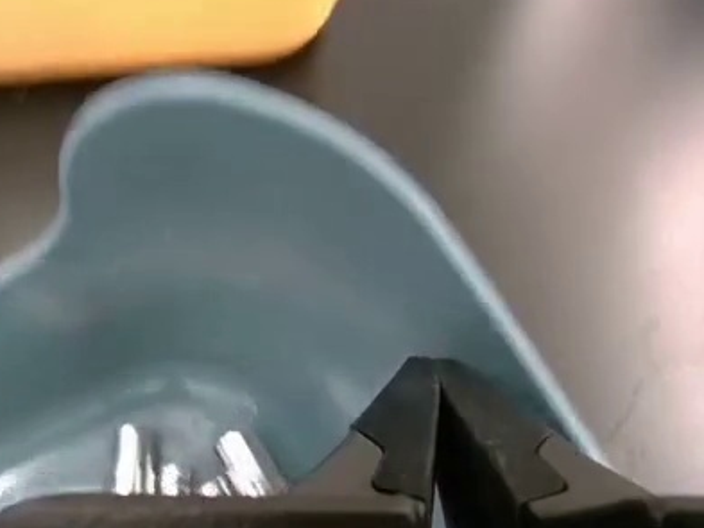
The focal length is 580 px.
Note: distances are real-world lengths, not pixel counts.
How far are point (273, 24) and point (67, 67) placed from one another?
0.081m

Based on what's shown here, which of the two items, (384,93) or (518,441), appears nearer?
(518,441)

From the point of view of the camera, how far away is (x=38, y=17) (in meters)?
0.202

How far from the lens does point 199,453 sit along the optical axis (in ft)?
0.645

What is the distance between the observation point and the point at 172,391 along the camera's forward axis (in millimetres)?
203

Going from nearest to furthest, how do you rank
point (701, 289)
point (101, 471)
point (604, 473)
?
point (604, 473), point (101, 471), point (701, 289)

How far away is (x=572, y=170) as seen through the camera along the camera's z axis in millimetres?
286

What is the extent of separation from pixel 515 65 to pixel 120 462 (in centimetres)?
25.6

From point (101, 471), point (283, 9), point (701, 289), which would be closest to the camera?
point (101, 471)

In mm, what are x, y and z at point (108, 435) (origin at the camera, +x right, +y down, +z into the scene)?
(-81, 57, 194)

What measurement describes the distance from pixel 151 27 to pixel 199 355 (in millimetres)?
123

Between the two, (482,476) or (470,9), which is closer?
(482,476)

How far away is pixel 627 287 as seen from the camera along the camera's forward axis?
27.4 centimetres

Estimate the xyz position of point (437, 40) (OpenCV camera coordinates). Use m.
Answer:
(0.043, -0.111, 0.290)

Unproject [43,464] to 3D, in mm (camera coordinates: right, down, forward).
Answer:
(-98, 64, 186)

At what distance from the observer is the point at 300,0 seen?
0.754 ft

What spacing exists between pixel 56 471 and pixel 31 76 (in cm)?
14.4

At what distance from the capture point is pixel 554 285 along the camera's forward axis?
0.865ft

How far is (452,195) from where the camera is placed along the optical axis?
0.259m

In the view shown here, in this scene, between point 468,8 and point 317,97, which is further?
point 468,8

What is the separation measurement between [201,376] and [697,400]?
22.4 cm

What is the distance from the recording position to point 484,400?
83 millimetres

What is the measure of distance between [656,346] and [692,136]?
0.439 ft
